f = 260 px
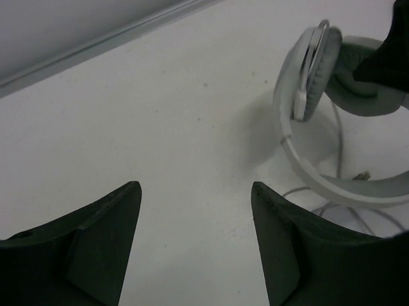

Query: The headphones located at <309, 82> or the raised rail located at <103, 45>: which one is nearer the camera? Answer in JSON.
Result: {"answer": "headphones"}
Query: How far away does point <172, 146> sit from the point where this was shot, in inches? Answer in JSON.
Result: {"answer_in": 16.8}
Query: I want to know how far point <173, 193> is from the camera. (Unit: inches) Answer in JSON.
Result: {"answer_in": 15.8}
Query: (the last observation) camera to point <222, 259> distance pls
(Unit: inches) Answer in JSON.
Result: {"answer_in": 14.4}
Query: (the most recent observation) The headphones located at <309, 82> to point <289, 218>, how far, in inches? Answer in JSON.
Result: {"answer_in": 9.0}
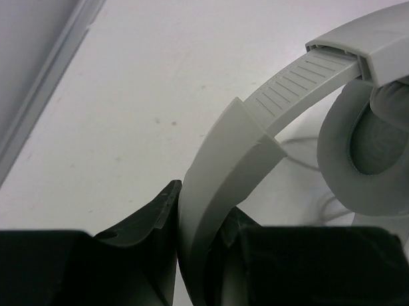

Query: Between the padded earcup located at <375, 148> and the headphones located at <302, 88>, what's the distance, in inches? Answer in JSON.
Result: {"answer_in": 4.7}
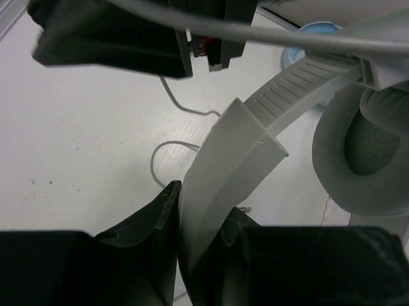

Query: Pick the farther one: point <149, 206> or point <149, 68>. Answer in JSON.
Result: {"answer": "point <149, 68>"}
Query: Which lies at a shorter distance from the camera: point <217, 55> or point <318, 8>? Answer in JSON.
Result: {"answer": "point <217, 55>"}
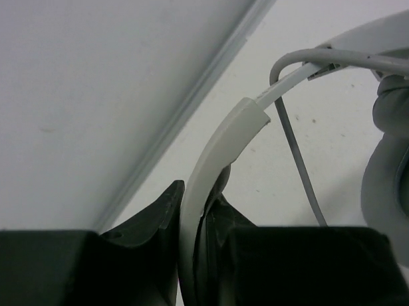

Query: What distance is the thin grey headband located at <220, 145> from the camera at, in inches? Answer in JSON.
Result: {"answer_in": 3.9}
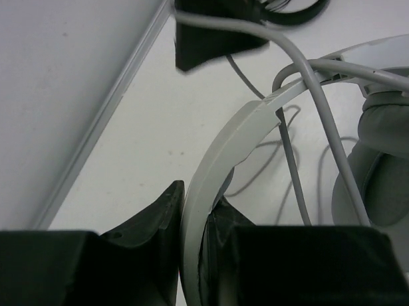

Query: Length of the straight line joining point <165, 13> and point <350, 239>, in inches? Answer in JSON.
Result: {"answer_in": 28.0}
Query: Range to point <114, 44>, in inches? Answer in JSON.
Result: {"answer_in": 24.2}
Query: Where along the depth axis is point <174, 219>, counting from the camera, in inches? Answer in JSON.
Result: {"answer_in": 4.0}
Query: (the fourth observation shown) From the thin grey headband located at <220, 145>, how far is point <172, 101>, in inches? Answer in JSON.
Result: {"answer_in": 19.7}
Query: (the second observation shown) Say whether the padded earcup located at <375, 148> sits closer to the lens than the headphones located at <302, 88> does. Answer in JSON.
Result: {"answer": false}
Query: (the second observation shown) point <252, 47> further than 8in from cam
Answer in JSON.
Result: {"answer": true}
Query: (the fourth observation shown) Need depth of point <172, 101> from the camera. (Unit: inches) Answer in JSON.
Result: {"answer_in": 22.9}
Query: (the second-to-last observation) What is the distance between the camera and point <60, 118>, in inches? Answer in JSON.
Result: {"answer_in": 18.6}
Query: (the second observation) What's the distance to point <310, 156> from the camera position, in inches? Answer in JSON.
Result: {"answer_in": 14.1}
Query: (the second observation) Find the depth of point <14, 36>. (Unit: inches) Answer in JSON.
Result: {"answer_in": 15.9}
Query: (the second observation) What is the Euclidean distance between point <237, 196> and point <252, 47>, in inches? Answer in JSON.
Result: {"answer_in": 13.0}
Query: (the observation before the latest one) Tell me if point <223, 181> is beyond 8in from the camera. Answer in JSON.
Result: {"answer": false}
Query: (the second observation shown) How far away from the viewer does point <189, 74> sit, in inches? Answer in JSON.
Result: {"answer_in": 15.4}
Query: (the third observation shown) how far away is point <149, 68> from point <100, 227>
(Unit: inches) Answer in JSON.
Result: {"answer_in": 14.4}
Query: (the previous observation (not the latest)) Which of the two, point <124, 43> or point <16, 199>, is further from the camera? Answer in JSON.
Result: {"answer": "point <16, 199>"}
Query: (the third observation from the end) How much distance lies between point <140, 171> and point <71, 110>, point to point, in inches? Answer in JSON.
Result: {"answer_in": 6.5}
